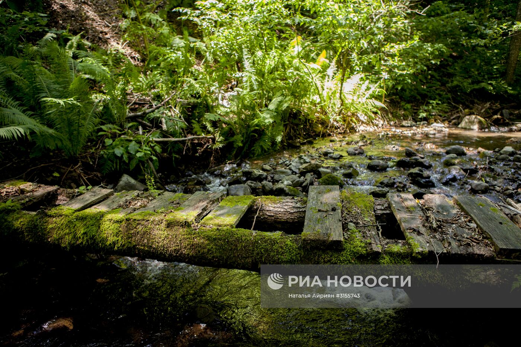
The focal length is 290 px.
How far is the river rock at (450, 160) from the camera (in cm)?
490.6
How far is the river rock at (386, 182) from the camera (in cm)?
411.3
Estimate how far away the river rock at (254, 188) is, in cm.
393.0
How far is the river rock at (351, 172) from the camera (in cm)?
449.0
